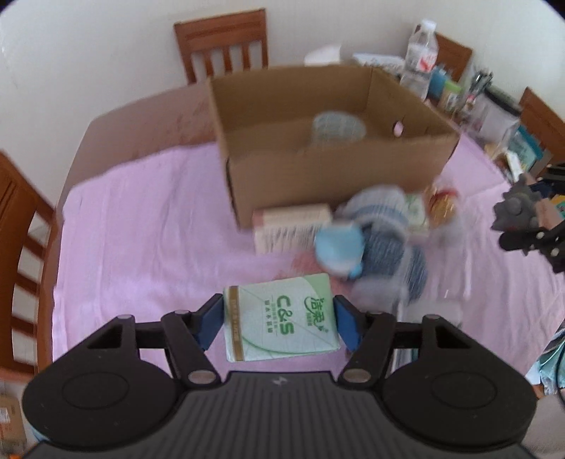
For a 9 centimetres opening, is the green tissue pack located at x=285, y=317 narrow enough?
Yep.
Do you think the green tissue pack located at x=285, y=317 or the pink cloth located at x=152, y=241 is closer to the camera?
The green tissue pack.
